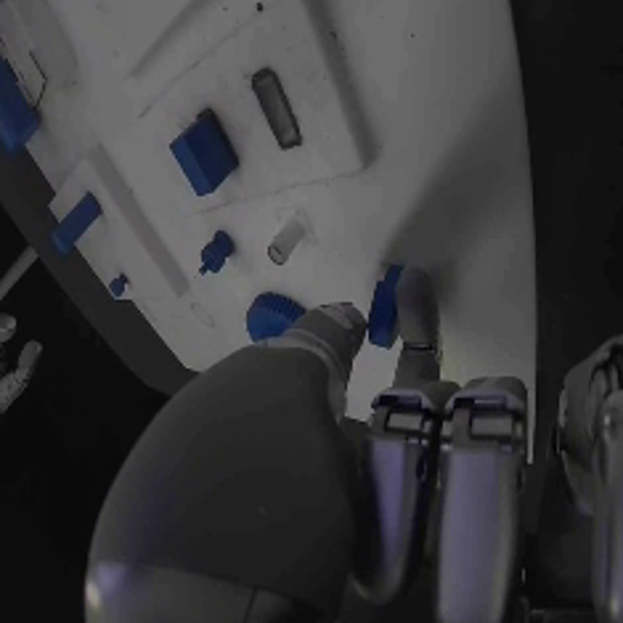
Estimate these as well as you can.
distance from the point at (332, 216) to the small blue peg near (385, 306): 0.04 meters
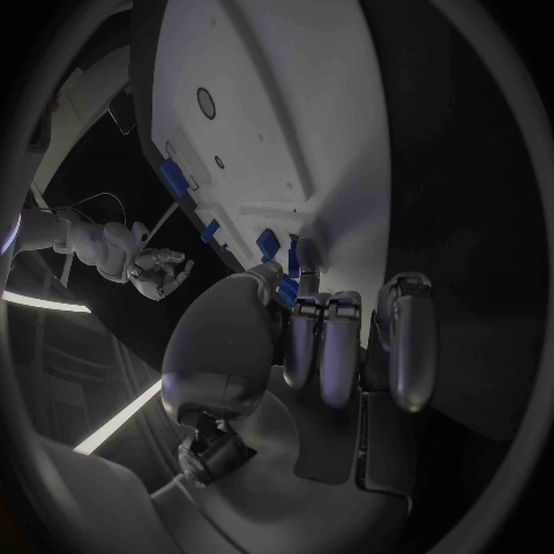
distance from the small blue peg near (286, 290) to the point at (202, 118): 0.21 meters
